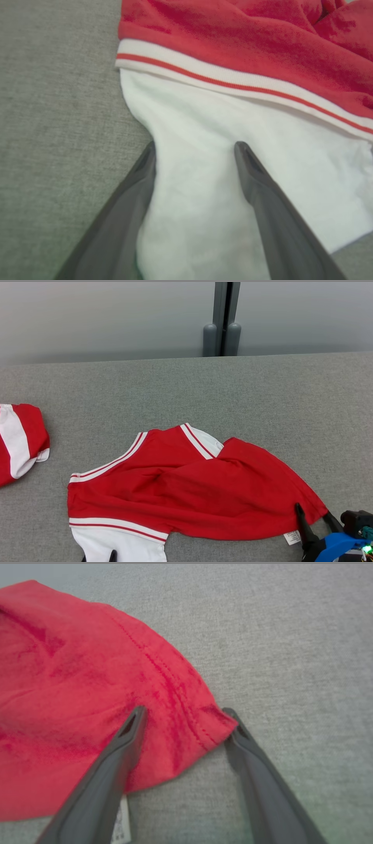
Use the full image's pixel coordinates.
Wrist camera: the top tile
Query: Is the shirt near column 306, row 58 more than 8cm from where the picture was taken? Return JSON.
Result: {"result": true}
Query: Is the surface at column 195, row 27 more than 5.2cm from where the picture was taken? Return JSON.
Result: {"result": true}
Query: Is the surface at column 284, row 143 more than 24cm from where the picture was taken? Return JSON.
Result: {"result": false}
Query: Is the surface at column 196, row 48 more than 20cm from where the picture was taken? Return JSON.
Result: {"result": false}
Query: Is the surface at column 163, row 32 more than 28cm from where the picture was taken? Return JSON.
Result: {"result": false}
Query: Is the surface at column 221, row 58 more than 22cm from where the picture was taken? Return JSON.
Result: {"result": false}
